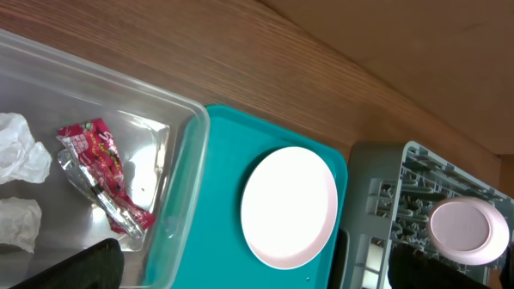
Input: From this vantage point, how far off is the tissue @ (16, 158)? Measure in mm. Answer in a sentence.
Output: The distance between the lens and the tissue @ (16, 158) is 262 mm.
Input: Is the red wrapper right of the gripper or left of it? Answer in a sentence.
Output: The side of the gripper that the red wrapper is on is the left.
Input: Is the tissue @ (16, 158) leftwards compared to the claw? (Y/N)
Output: Y
